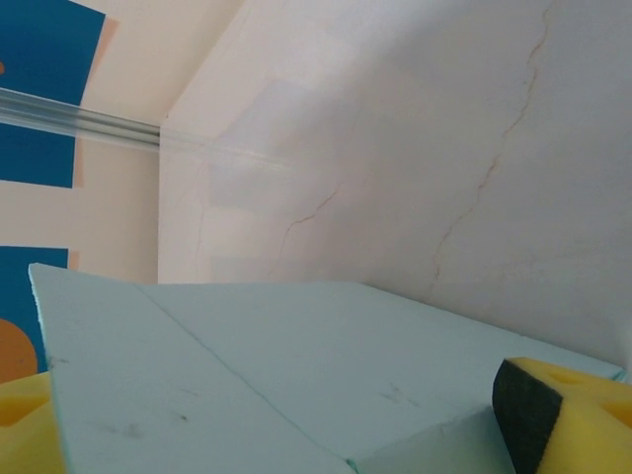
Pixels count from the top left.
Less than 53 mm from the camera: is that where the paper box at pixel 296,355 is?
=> no
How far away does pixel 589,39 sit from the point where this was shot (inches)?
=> 6.5 in
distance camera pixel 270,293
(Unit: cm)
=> 19.4 cm
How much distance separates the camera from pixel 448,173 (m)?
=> 0.217 m
